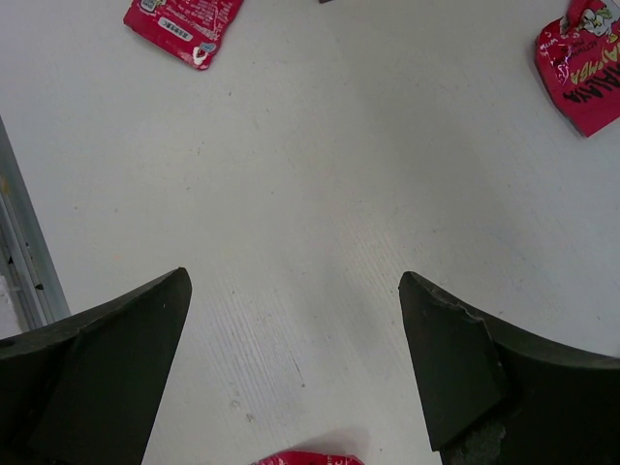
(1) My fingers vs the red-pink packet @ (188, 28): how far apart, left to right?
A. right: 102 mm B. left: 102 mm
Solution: B
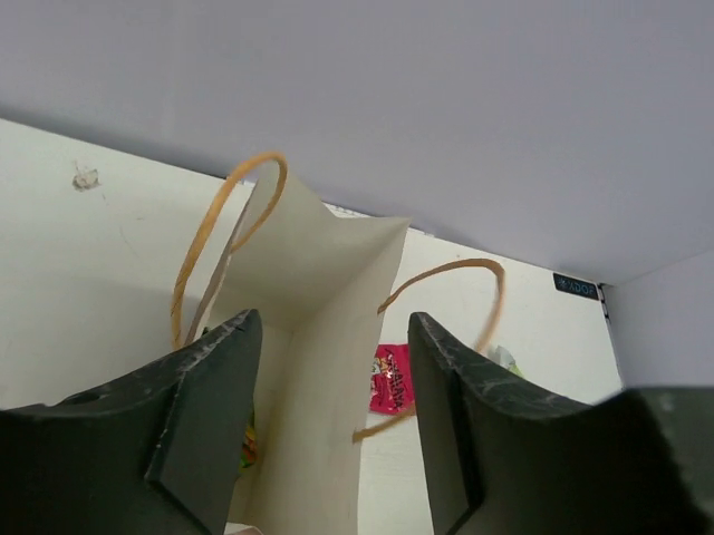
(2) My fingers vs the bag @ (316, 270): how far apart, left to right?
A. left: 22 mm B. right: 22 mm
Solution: A
